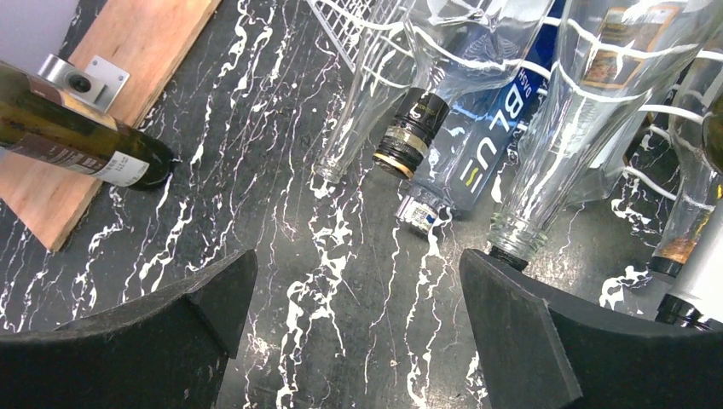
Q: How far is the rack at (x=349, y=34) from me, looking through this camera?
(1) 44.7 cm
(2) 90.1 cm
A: 1
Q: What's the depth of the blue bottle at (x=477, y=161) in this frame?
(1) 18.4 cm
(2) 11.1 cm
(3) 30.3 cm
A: 3
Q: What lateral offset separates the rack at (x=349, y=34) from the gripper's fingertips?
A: left 0.8 cm
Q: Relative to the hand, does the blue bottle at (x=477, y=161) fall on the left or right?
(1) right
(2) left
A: 1
